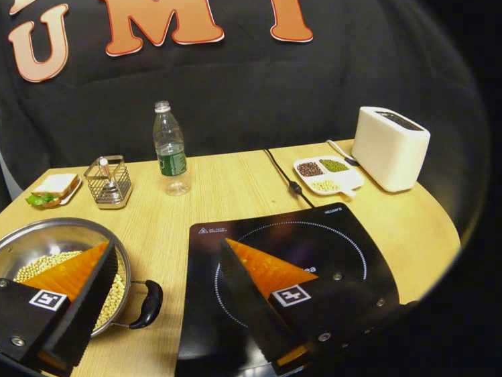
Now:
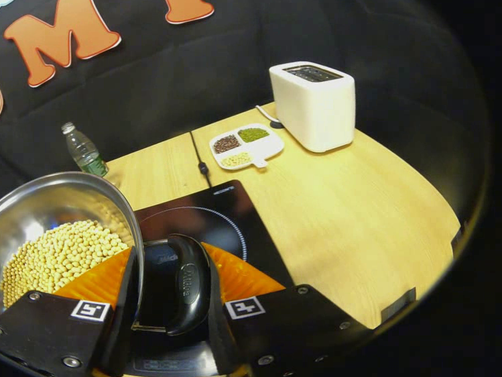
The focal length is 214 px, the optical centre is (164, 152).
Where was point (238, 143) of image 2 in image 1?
[321, 171]
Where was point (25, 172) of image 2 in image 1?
[56, 145]
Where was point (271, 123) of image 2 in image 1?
[346, 159]
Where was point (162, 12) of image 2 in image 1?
[268, 24]
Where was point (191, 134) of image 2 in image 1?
[267, 152]
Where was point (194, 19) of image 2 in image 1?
[294, 40]
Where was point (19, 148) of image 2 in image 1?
[62, 119]
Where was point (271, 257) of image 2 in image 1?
[376, 274]
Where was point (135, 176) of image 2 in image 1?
[208, 183]
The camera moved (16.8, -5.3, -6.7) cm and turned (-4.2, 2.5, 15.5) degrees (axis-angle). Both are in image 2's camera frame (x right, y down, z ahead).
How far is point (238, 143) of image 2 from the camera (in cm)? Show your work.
Same point in image 1: (321, 171)
Lens distortion: too large to triangulate
Depth by eye ≈ 47.2 cm
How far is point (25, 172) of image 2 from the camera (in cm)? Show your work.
Same point in image 1: (56, 145)
Lens distortion: too large to triangulate
Depth by eye ≈ 74.2 cm
